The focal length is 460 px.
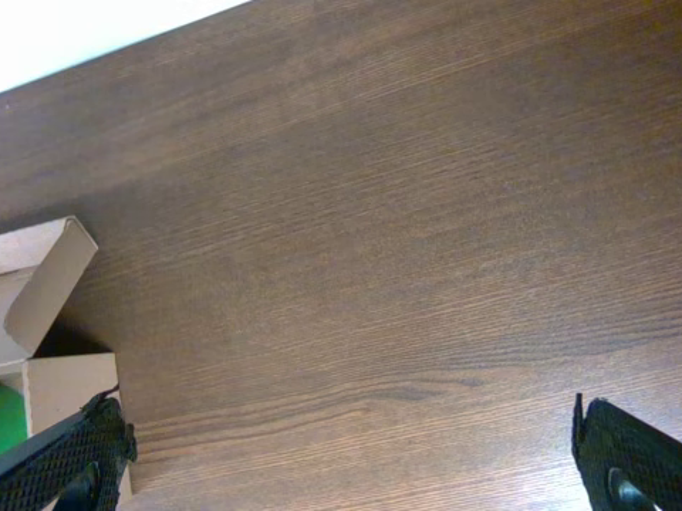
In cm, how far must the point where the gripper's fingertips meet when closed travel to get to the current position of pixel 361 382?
31.7

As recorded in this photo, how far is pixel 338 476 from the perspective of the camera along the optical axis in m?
0.394

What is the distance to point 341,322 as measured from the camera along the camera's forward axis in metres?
0.413

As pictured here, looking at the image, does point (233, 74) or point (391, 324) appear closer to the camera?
point (391, 324)

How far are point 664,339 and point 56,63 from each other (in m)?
0.648

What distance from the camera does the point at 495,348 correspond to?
38.5 centimetres

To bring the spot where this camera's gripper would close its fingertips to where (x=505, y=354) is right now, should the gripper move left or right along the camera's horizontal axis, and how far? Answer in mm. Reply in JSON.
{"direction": "right", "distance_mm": 135}

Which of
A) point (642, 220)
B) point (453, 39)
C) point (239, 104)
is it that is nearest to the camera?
point (642, 220)

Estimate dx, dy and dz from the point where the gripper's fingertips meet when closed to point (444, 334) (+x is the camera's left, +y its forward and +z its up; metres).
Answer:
(-0.086, 0.300, -0.033)

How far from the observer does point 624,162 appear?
38.7 centimetres

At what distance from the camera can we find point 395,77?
1.434 ft

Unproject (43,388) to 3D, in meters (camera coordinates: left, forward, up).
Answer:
(0.230, 0.361, -0.103)

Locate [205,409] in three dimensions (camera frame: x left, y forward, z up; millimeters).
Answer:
(123, 425, -141)

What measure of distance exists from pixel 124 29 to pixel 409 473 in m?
0.512

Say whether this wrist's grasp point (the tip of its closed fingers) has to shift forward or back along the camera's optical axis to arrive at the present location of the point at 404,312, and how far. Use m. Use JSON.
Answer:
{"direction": "forward", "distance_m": 0.309}

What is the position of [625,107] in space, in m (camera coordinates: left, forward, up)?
(-0.250, 0.393, 0.130)

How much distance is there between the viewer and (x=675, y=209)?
1.227 ft

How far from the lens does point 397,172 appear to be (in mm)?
423

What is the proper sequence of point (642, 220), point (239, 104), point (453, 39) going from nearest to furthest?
point (642, 220) → point (453, 39) → point (239, 104)

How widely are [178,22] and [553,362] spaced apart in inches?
19.47

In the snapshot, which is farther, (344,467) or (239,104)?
(239,104)

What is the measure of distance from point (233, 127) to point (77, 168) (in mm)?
175

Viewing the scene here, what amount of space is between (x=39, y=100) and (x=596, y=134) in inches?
22.45

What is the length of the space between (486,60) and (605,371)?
293 millimetres

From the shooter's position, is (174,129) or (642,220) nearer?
(642,220)

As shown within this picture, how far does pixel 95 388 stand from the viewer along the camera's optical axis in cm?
41.6

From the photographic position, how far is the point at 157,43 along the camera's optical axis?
493 millimetres
